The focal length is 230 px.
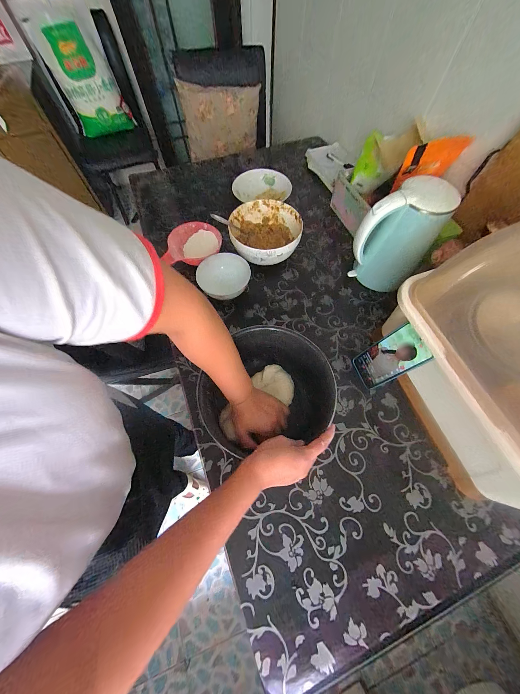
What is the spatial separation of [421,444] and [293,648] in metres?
0.432

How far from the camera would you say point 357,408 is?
0.532 m

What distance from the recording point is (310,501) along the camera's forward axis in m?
0.457

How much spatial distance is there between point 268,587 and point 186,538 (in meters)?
0.284

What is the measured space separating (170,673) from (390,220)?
1.846 meters

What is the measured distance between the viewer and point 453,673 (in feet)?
3.116

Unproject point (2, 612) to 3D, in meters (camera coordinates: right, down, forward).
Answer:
(-0.156, 0.161, 0.139)

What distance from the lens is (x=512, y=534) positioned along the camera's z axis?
1.475 ft

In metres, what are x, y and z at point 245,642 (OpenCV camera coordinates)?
(-0.059, 1.229, 0.958)

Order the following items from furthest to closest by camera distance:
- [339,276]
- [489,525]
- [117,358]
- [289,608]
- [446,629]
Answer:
[446,629] → [117,358] → [339,276] → [489,525] → [289,608]

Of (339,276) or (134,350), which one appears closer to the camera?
(339,276)

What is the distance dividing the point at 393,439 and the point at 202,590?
3.941 ft

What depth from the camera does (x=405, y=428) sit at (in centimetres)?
51.7

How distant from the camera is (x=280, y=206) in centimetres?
72.0

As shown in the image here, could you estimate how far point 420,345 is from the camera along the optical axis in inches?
16.97

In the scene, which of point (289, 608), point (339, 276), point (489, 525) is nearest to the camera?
point (289, 608)

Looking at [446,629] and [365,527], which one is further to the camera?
[446,629]

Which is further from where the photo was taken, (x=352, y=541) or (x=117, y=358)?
(x=117, y=358)

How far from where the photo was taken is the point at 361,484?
1.549 feet

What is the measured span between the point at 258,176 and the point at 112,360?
879mm

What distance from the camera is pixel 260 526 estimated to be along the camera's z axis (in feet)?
1.450

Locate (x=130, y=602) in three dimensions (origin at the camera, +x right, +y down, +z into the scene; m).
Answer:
(-0.117, 0.231, 0.208)

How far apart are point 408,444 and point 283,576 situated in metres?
0.358
